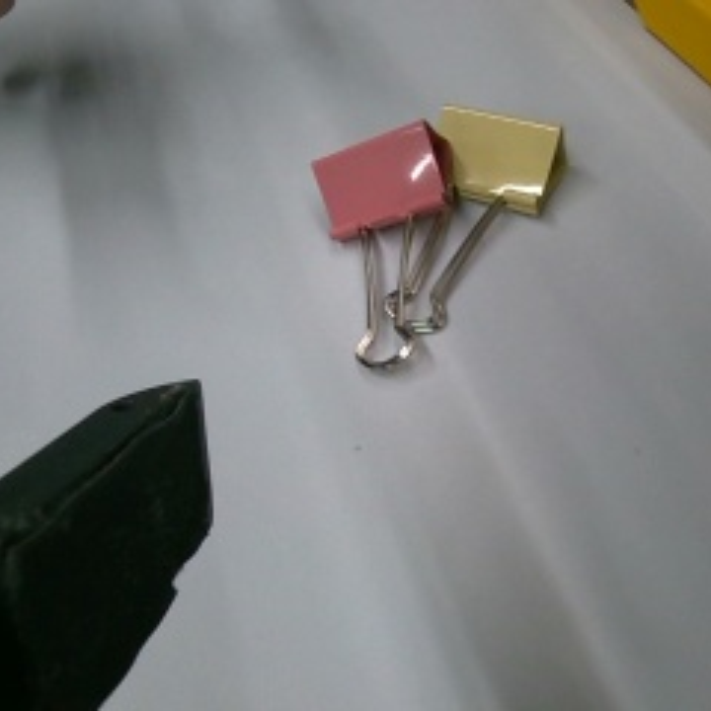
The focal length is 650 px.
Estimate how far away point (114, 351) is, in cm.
21.3
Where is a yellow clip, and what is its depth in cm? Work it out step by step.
Position in the image: (505, 149)
Edge pixels: (491, 200), (507, 116)
Span in the image = √((507 - 491)² + (200 - 116)²) = 86 px
Real span ≈ 2.6 cm
Depth = focal length · real span / span in the image = 650 · 2.6 / 86 = 19.7 cm
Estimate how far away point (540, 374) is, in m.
0.18
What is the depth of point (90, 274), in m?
0.23
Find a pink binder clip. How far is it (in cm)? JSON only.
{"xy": [383, 182], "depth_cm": 20.0}
